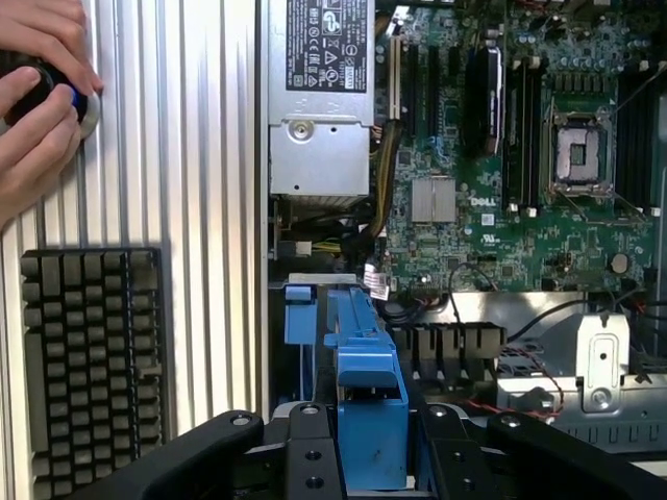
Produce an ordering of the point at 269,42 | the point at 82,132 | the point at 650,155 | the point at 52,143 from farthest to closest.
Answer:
the point at 650,155
the point at 82,132
the point at 52,143
the point at 269,42

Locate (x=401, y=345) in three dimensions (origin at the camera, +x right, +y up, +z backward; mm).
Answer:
(58, -76, -345)

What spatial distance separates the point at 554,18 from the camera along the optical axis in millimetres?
405

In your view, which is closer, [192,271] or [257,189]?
[257,189]

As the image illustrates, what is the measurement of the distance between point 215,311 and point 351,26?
29.9 cm

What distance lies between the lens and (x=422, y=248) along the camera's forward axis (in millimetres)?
418

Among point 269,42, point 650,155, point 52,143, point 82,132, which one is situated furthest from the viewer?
point 650,155

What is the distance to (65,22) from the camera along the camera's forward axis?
0.35 metres

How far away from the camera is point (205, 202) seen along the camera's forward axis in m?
0.42

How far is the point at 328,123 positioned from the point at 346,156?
0.077ft

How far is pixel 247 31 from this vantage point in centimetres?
41.5

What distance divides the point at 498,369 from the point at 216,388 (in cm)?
28.3

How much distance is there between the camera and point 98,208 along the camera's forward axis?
0.41 m

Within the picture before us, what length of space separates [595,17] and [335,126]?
354 mm

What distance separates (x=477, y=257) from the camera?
42.0 cm

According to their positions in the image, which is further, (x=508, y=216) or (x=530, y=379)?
(x=508, y=216)

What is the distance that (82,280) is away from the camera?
1.262 feet

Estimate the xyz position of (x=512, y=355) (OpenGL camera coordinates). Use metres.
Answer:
(0.183, -0.103, -0.416)

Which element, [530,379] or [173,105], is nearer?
[530,379]

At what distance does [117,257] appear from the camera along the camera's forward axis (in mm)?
383

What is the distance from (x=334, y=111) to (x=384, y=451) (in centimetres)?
20.5

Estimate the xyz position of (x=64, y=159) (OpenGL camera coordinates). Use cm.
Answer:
(-24.4, 8.6, -36.8)

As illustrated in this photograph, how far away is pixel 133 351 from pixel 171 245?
11.0 centimetres
